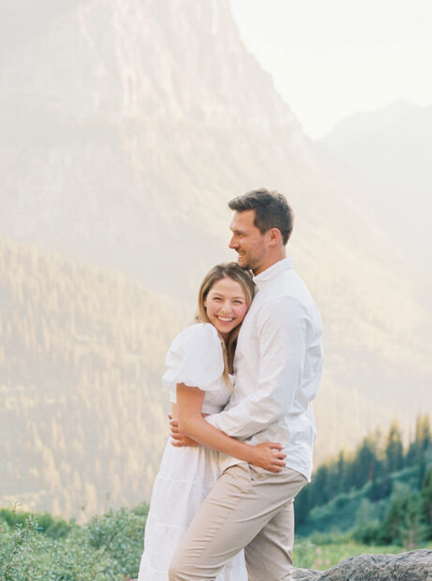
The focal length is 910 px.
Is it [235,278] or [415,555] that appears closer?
[235,278]

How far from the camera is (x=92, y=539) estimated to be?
47.8 ft

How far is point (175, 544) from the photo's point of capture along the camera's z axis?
16.9 ft

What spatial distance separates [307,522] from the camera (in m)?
37.9

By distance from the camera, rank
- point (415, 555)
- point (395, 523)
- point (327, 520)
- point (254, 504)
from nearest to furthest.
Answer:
point (254, 504), point (415, 555), point (395, 523), point (327, 520)

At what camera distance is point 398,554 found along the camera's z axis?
6896mm

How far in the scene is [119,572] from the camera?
12.3 metres

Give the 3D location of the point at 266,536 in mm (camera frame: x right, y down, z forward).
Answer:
(297, 1452, 5302)

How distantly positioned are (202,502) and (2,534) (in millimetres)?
8206

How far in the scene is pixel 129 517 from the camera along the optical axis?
1499 cm

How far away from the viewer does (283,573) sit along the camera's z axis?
531 centimetres

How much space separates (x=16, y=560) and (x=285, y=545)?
6.10m

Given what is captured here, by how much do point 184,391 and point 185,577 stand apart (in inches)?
39.7

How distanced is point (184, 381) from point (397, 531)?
2179 cm

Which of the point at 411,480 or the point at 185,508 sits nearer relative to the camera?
the point at 185,508

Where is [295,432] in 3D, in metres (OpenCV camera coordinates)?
(0.45, 0.81, 5.11)

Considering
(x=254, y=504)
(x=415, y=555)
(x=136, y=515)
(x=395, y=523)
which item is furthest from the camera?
(x=395, y=523)

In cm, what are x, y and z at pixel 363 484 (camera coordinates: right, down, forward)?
(679, 894, 4142)

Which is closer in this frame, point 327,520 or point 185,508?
point 185,508

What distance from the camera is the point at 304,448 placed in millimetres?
5181

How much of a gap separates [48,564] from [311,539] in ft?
52.1

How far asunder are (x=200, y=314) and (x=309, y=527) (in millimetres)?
34021

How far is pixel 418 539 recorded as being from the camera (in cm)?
2375
